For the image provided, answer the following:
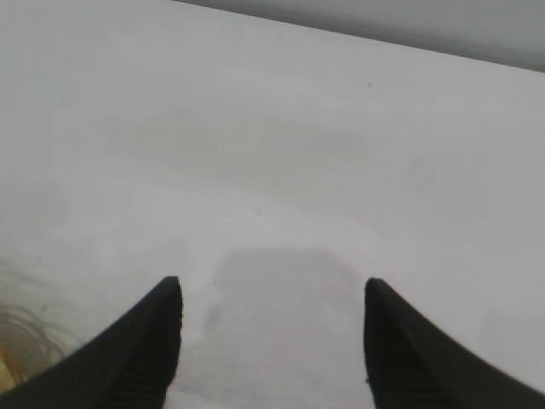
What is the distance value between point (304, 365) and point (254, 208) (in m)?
0.11

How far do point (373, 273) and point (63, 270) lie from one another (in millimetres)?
206

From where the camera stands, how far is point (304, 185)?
0.31 m

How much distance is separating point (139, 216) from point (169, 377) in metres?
0.21

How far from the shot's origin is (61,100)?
336 millimetres

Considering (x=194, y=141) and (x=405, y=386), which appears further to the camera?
(x=194, y=141)

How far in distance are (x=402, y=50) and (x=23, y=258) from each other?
1.051ft

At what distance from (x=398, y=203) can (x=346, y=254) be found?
5.2 centimetres

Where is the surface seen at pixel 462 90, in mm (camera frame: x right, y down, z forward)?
(143, -80, 337)

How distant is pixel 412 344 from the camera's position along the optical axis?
0.286 feet

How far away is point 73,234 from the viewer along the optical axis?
30.1cm

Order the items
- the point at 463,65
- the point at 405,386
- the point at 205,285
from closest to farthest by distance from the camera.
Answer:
the point at 405,386 < the point at 205,285 < the point at 463,65

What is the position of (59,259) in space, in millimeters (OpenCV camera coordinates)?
(-145, 43, 295)

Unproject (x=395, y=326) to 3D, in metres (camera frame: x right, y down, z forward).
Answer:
(0.026, 0.029, 0.095)

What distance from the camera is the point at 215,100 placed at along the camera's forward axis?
33.4 centimetres

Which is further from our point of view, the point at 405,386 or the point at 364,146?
the point at 364,146

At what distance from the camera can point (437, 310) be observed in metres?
0.28

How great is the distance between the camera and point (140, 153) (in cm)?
31.9

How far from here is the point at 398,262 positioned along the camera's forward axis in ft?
0.95

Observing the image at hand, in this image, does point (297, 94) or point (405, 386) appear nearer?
point (405, 386)

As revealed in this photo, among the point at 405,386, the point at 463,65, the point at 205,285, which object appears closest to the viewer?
the point at 405,386

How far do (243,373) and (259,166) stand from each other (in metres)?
0.14

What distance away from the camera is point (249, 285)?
0.943 ft
